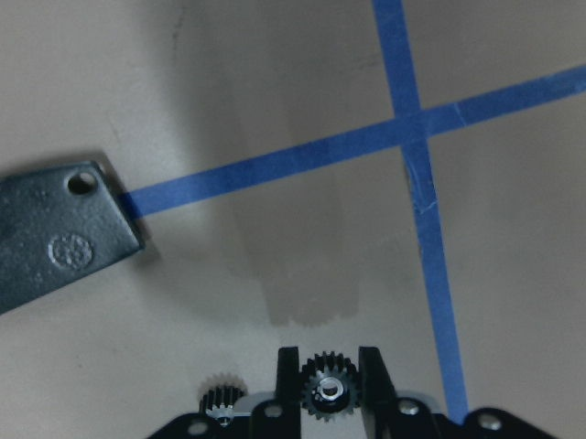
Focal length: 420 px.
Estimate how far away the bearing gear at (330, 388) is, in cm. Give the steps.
Physical span ≈ 2.2 cm
Endpoints: (330, 353), (330, 419)
Span in pixels = 419 - 353 = 66 px
Depth = focal length * physical span / span in pixels = 420 * 2.2 / 66 = 14.0 cm
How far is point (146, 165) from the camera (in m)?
0.148
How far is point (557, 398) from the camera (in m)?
0.205
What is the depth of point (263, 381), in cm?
18.1
